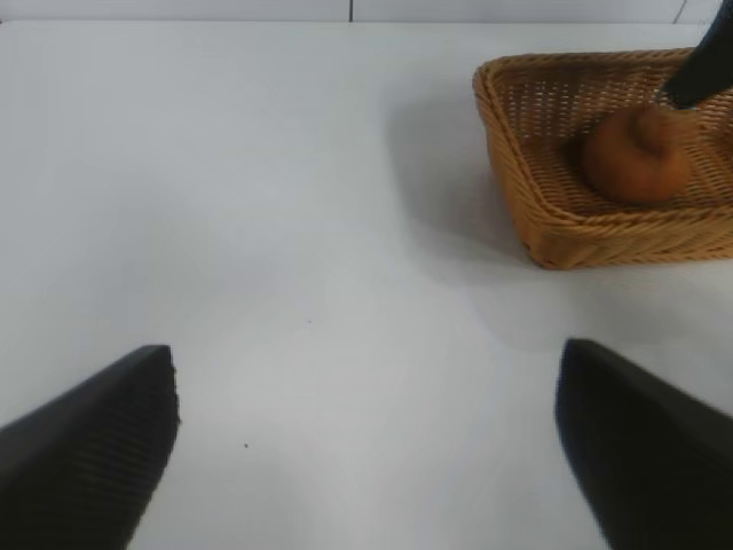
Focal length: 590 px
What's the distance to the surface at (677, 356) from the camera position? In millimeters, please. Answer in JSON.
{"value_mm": 422}
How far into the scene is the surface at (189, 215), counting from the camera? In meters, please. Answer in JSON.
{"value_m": 0.482}
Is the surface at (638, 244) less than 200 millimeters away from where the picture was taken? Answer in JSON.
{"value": false}
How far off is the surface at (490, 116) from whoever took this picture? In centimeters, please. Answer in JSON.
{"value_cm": 45.2}
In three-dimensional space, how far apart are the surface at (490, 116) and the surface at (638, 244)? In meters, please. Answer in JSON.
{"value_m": 0.143}
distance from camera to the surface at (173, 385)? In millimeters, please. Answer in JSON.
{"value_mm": 123}
